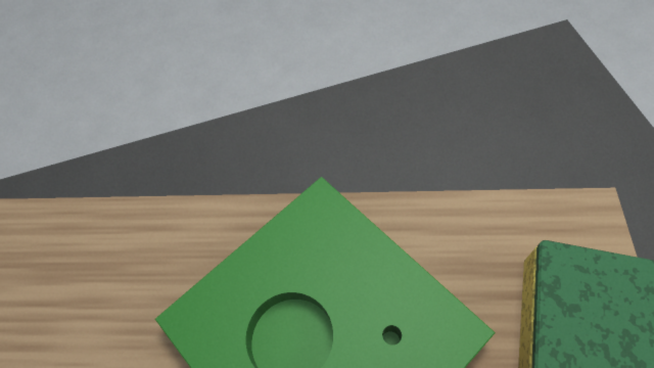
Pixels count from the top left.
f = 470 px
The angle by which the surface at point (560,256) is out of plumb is 90 deg.
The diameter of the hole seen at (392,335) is 0.9 cm.
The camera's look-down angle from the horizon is 61 deg.
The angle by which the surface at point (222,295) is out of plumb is 90 deg.
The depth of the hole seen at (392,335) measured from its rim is 1.5 cm.
